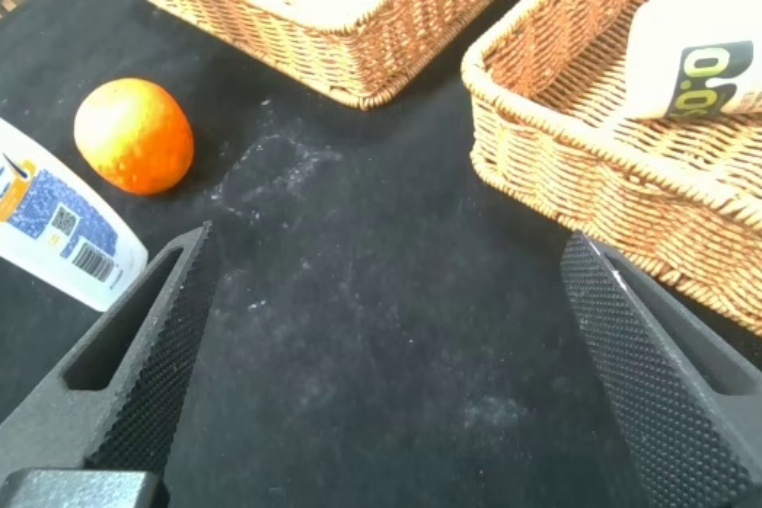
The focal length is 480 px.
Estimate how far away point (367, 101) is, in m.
0.329
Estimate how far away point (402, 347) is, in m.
0.239
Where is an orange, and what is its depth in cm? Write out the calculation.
Position in the image: (133, 136)
Edges: (99, 173), (173, 99)
Size in the image = √((173 − 99)² + (173 − 99)²) = 105 px
Actual size ≈ 7.0 cm
Depth = focal length × actual size / size in the image = 480 × 7.0 / 105 = 32.0 cm
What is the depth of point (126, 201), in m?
0.358
